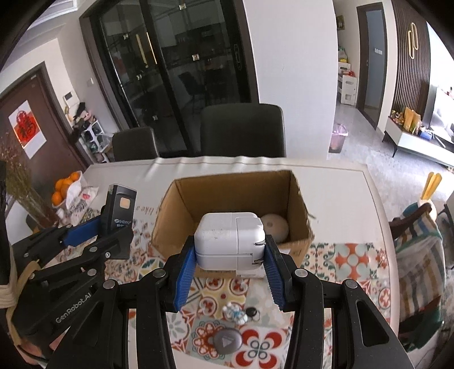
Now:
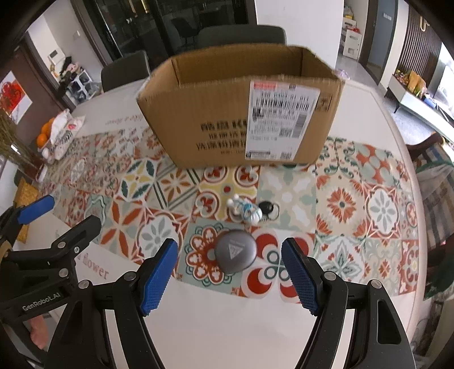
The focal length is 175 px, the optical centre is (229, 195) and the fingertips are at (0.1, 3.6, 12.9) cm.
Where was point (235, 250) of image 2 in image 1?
[226, 341]
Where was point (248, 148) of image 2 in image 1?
[238, 273]
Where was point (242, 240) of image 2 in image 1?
[232, 335]
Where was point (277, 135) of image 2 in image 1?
[259, 268]
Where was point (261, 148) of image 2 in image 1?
[249, 273]
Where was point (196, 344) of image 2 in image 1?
out of view
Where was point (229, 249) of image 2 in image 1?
[222, 341]
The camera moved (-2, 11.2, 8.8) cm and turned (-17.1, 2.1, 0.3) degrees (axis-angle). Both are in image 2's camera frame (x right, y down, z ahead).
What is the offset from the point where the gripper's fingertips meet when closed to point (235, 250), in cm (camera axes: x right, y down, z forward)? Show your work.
Same point in image 1: (226, 341)
Lens distortion: too large to triangulate
Depth by eye ≈ 20.4 cm
Right of the camera ≈ 0.6 cm
Down from the camera ≈ 6.6 cm
Offset = (right, down, depth) − fingertips = (0.6, 6.6, 20.4) − (0.1, 3.6, 12.9) = (0.5, 3.0, 7.5) cm
If I closed now, would that point be between the fingertips? no
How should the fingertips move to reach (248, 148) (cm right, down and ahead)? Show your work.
Same point in image 1: (238, 273)
Lens distortion: too large to triangulate
Depth by eye ≈ 23.3 cm
Right of the camera ≈ 2.6 cm
Down from the camera ≈ -6.5 cm
Offset = (right, down, depth) − fingertips = (2.6, -6.5, 23.3) − (0.1, 3.6, 12.9) = (2.5, -10.1, 10.4) cm
If I closed now, would that point be between the fingertips? no
